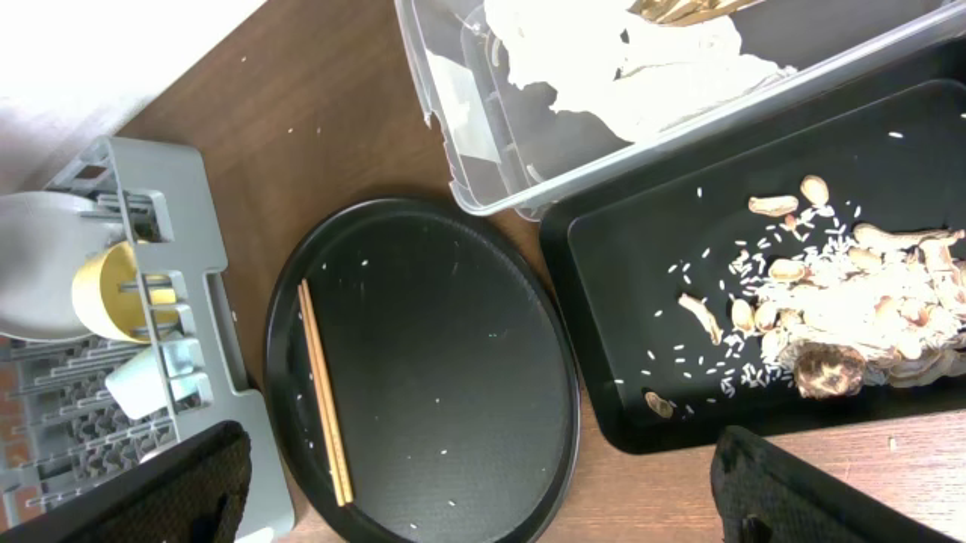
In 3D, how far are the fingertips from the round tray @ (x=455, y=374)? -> 36 centimetres
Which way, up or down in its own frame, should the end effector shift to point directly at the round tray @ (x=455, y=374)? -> down
